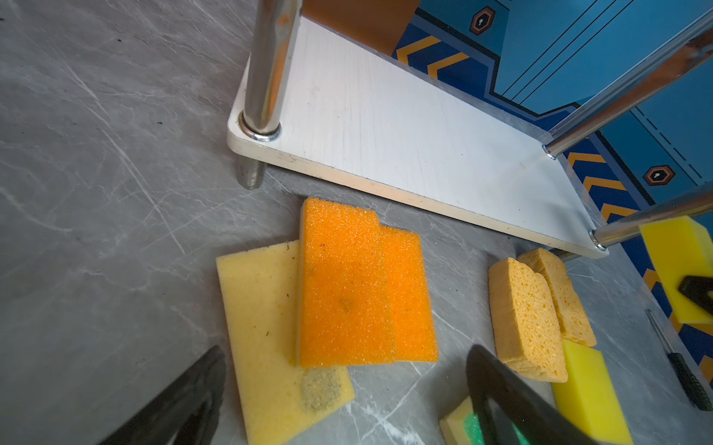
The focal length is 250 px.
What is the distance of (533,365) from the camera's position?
0.800 feet

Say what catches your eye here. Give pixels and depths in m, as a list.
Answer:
- pale sponge (258, 308): 0.171 m

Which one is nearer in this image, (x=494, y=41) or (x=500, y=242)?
(x=500, y=242)

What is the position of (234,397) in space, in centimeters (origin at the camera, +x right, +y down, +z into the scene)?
(-7.3, 10.9, 16.1)

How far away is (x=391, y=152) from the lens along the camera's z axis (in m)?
0.24

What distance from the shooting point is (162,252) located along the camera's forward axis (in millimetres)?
181

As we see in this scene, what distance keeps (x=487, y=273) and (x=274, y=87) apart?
314 mm

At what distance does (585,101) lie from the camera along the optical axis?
26.91 inches

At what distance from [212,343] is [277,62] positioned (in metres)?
0.17

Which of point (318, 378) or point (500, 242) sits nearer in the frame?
point (318, 378)

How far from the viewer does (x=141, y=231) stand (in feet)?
0.59

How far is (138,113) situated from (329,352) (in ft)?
0.81

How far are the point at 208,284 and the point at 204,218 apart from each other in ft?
0.17

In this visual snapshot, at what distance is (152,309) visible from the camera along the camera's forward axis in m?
0.16

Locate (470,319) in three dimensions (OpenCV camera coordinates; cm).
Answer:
(13.6, 10.4, 27.6)

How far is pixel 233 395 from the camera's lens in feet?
0.53

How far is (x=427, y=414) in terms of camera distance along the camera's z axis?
0.686 feet

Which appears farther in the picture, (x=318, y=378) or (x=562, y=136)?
(x=562, y=136)
